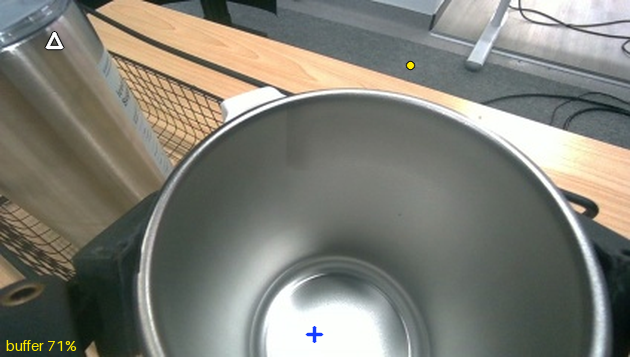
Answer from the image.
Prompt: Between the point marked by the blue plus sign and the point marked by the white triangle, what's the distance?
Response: 15.6 centimeters

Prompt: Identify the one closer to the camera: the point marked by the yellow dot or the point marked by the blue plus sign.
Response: the point marked by the blue plus sign

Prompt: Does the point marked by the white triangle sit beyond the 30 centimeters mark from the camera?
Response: nope

